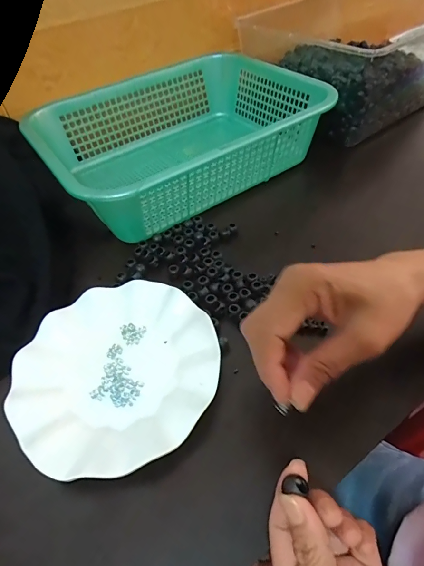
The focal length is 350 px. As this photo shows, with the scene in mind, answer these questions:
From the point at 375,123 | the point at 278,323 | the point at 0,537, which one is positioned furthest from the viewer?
the point at 375,123

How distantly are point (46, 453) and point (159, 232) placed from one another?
0.899 ft

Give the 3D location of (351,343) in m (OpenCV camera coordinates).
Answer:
(0.084, 0.036, 0.206)

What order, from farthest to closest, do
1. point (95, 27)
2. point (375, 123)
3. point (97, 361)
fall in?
point (375, 123)
point (95, 27)
point (97, 361)

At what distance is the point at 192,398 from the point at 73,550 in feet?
0.446

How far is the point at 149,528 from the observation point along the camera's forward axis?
10.28 inches

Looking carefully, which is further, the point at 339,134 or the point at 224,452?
the point at 339,134

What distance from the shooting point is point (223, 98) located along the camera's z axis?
63.7 cm

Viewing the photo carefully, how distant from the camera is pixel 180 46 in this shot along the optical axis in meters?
0.578

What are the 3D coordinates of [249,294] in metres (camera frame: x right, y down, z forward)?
(0.041, 0.013, 0.372)

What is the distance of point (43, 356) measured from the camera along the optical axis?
13.14 inches

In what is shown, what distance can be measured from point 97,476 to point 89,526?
0.043 m

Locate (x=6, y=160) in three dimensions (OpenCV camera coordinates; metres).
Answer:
(-0.237, -0.142, 0.405)

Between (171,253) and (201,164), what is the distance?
109 millimetres

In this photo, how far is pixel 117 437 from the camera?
0.286 m

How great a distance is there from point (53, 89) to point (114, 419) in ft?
1.588

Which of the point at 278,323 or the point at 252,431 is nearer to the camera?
the point at 278,323

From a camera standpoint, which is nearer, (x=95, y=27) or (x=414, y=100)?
(x=95, y=27)

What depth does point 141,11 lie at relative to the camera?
0.521 metres

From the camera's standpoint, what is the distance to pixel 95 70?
53.8cm

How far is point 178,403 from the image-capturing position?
11.77 inches

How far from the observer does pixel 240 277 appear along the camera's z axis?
0.388 metres

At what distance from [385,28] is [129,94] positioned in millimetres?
812
